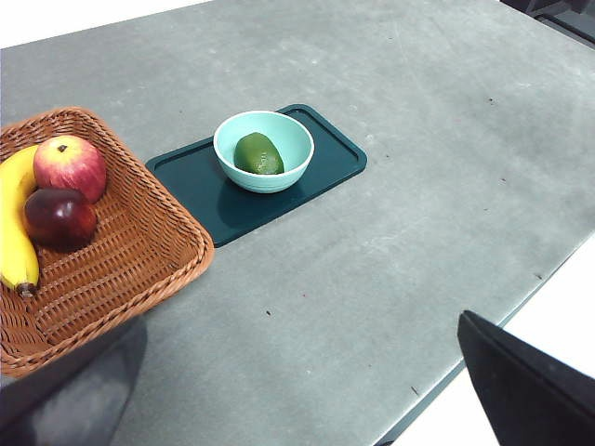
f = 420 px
Which side of the red apple at (70, 166) do I nudge, left or right, so it ends up farther from the middle of the image?
Answer:
right
If you counted objects on each side of the photo's vertical midline, which side's count, right or left, would leave out the red apple at (70, 166)?
Answer:
right
If this image were spun half a turn, would the gripper appear left of the banana at (14, 224)?
Answer:
yes
